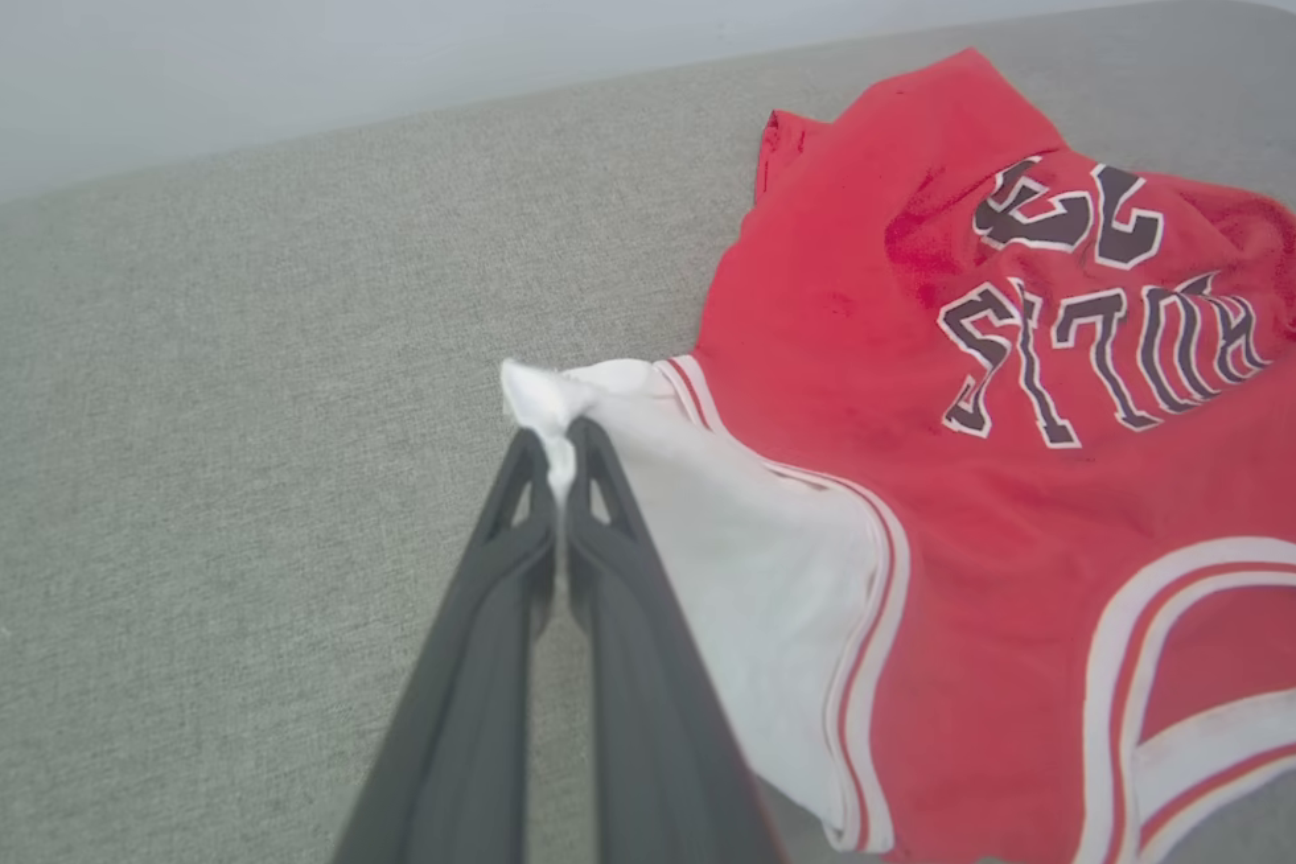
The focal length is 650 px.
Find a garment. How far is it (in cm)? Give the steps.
Position in the image: (1060, 393)
Edge pixels: (878, 85), (1189, 828)
Size in pixels = sqrt((1189 - 878)^2 + (828 - 85)^2) = 805 px
Actual size ≈ 28.9 cm
Distance = focal length * actual size / size in pixels = 650 * 28.9 / 805 = 23.3 cm
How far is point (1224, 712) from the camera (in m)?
0.18
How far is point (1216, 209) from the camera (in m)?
0.28
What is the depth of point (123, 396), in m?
0.25
